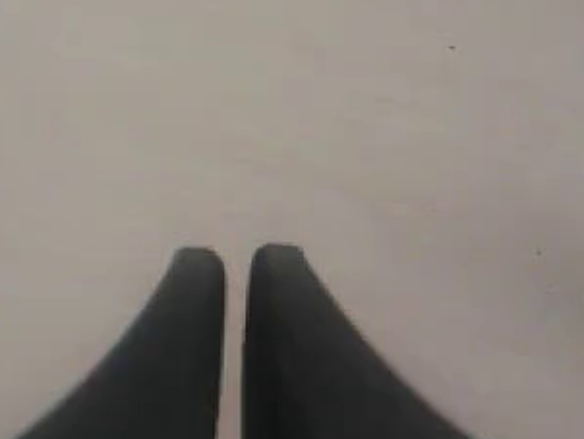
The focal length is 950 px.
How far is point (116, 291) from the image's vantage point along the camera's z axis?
0.362m

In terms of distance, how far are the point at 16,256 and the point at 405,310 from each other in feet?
0.495

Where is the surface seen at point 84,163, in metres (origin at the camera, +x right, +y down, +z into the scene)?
(-0.091, -0.024, 0.415)

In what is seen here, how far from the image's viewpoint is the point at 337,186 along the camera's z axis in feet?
1.391

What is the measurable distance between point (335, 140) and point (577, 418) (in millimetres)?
167

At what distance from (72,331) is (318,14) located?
0.267 meters

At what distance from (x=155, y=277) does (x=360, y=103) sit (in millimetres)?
159

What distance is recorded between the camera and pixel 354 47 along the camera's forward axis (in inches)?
20.35

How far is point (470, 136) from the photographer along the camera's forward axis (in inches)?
18.33

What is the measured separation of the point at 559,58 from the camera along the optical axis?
21.03 inches

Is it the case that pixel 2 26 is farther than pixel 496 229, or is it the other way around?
pixel 2 26

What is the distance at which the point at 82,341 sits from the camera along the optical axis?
0.342m

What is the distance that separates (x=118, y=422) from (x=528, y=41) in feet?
1.653

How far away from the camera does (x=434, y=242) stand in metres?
0.404

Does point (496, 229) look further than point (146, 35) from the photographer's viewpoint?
No

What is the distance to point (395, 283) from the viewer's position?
383mm

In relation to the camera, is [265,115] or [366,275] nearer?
[366,275]

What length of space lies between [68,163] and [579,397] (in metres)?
0.224

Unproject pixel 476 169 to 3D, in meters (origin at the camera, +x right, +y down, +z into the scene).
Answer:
(0.085, -0.024, 0.446)

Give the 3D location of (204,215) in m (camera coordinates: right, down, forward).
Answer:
(-0.037, -0.002, 0.399)

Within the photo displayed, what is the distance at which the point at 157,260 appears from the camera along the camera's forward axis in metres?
0.377
